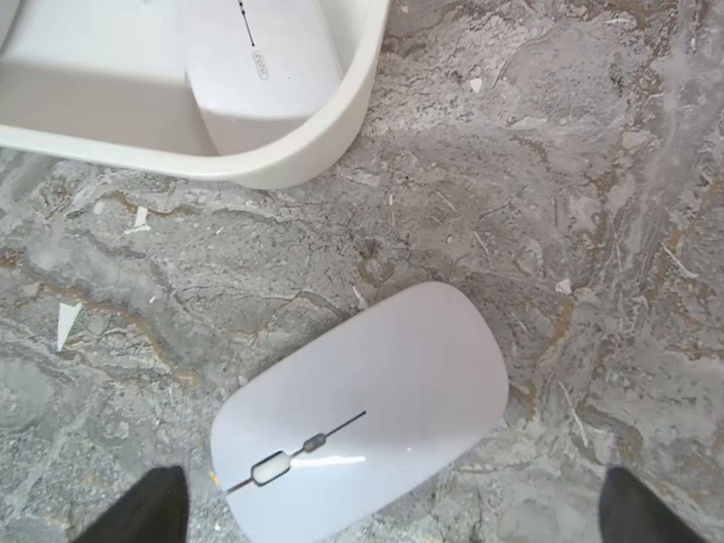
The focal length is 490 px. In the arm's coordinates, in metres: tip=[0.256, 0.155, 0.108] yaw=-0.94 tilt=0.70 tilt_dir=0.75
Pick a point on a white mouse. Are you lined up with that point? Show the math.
White mouse: at (364, 411)
Spot straight below the gripper: (416, 423)
Error right in the picture ~ -0.018 m
Error up in the picture ~ 0.003 m
Picture right, in the arm's axes = (cos(yaw), sin(yaw)) = (cos(-0.94), sin(-0.94)) = (0.590, -0.808)
Picture up, in the arm's axes = (-sin(yaw), cos(yaw)) = (0.808, 0.590)
Move = error right * picture right + error up * picture up = -0.018 * (0.590, -0.808) + 0.003 * (0.808, 0.590) = (-0.008, 0.016) m
Target = tip + move = (0.256, 0.155) + (-0.008, 0.016) = (0.248, 0.171) m
Distance to move = sqrt((-0.008)**2 + 0.016**2) = 0.018 m
Lined up (within 0.02 m)? 0.018 < 0.02, so yes
